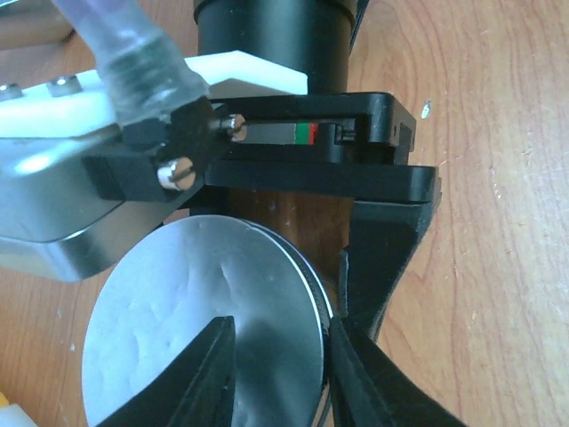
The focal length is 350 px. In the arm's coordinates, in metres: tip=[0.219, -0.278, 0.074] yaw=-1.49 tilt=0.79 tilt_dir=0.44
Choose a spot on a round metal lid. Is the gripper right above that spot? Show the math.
Round metal lid: at (200, 269)
Where the gripper would land: (283, 340)
Offset right in the picture ≈ -0.025 m
Offset up in the picture ≈ 0.020 m
Picture right, in the arm's axes = (cos(yaw), sin(yaw)) = (cos(-1.49), sin(-1.49)) = (0.081, -0.997)
Picture up, in the arm's axes = (-sin(yaw), cos(yaw)) = (0.997, 0.081)
Move = offset right × picture right + offset up × picture up = -0.025 × (0.081, -0.997) + 0.020 × (0.997, 0.081) = (0.018, 0.027) m
New position = tip + move = (0.219, -0.278) + (0.018, 0.027) = (0.237, -0.251) m
Distance to move = √(0.018² + 0.027²) = 0.032 m
Lined up (within 0.02 m)? 0.032 ≥ 0.02, so no
